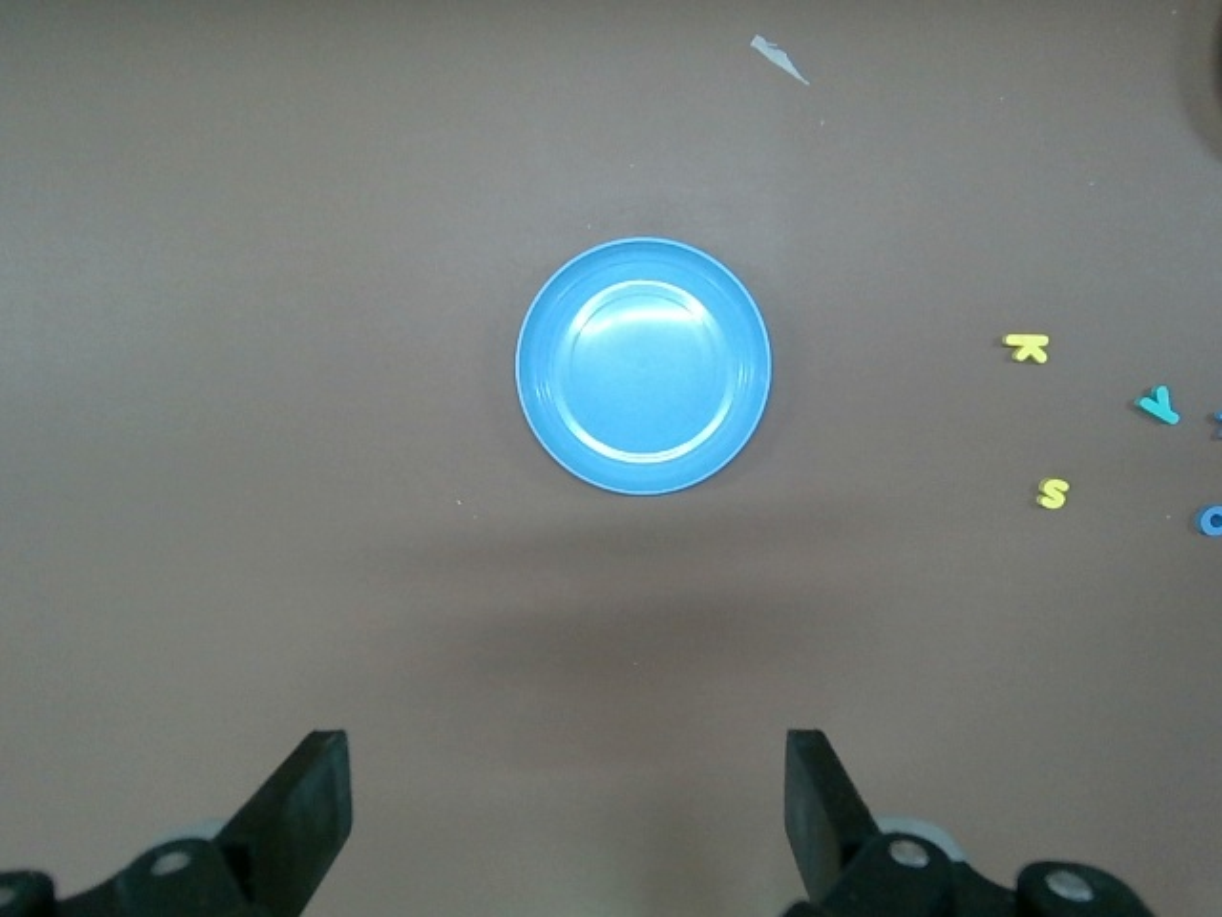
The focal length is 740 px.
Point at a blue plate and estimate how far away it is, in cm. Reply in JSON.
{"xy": [642, 344], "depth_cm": 58.7}
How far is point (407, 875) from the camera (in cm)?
66.3
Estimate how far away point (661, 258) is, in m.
0.572
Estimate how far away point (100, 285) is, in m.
0.598
